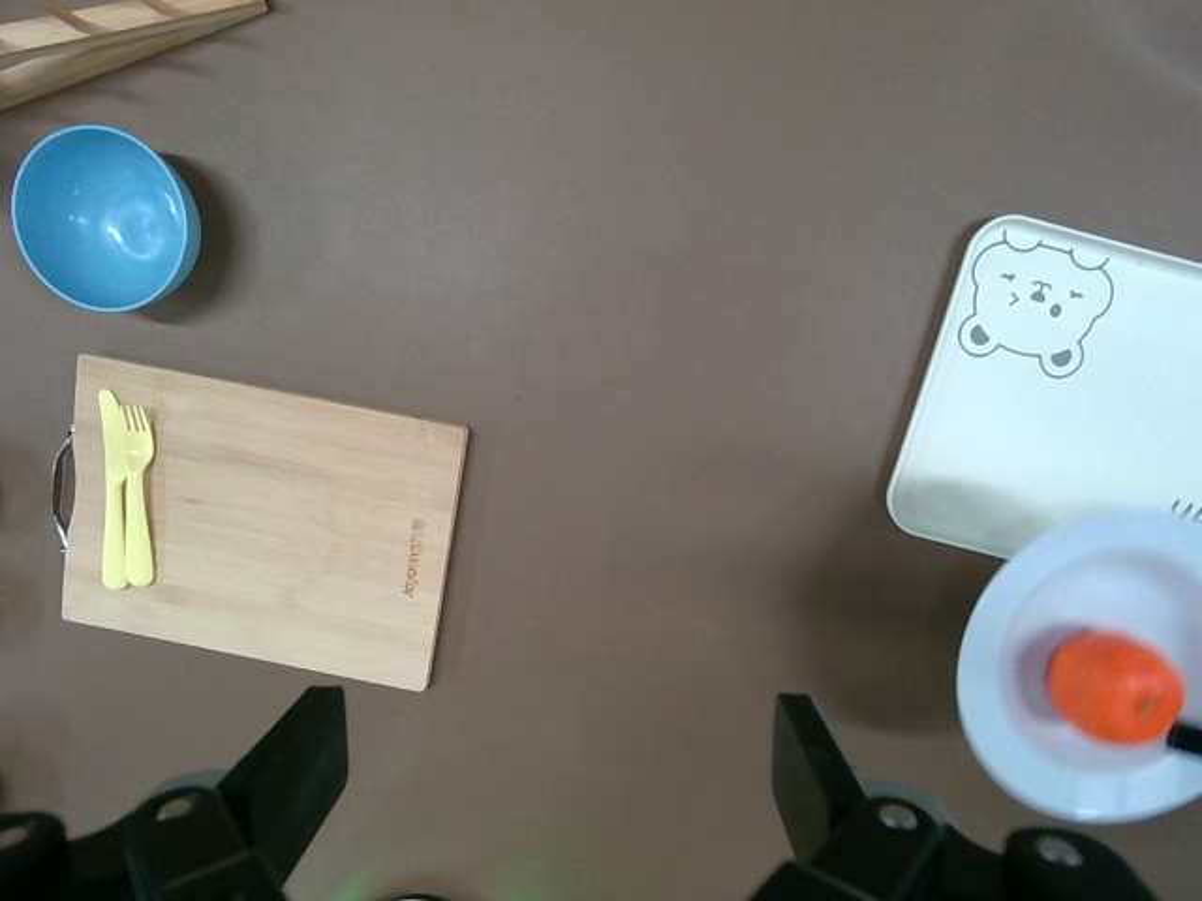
**how wide would u say the wooden cutting board seen at <303, 511> is
Measure in inches. Round it. Number only.**
13

**how far is it the wooden cutting board seen at <303, 511> to the yellow fork seen at <139, 440>
Measure in inches. Round it. Number only.**
6

**What is the Euclidean distance between the cream bear-print tray seen at <1058, 413> and the orange seen at <1129, 702> in inches? Round it. Number only.**
9

**how far away is the wooden cutting board seen at <303, 511> from the camera in this shot
Measure in inches. Round it. Number only.**
24

